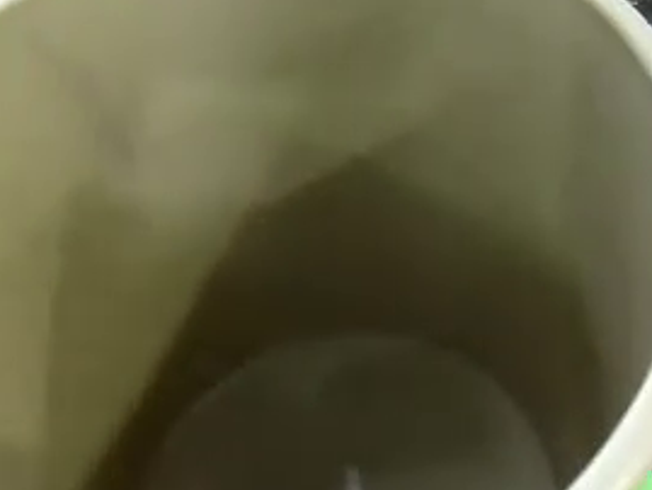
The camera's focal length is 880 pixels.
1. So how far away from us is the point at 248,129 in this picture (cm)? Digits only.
13.5
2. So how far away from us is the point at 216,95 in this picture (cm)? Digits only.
13.0
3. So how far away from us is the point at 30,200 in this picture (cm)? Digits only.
11.9
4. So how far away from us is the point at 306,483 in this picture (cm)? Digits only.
17.0
